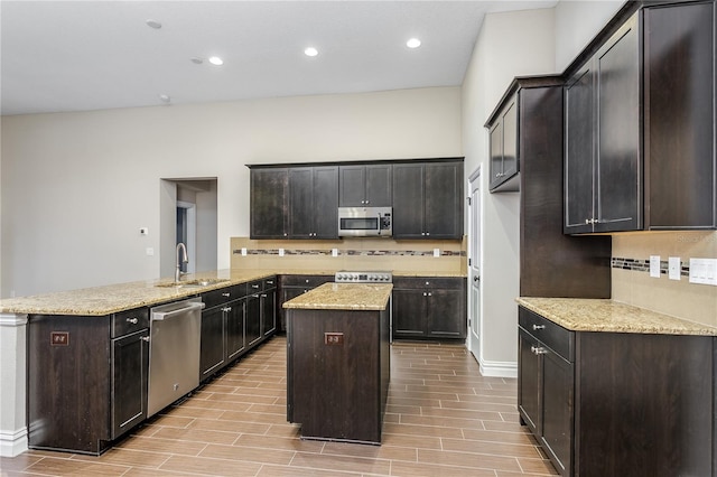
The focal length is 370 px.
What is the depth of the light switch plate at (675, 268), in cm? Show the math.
Opposite edges: (674, 256), (674, 280)
Actual span ≈ 12.7 cm
Apparent span = 280 - 256 = 24 px
Depth = focal length · actual span / apparent span = 370 · 12.7 / 24 = 195.8 cm
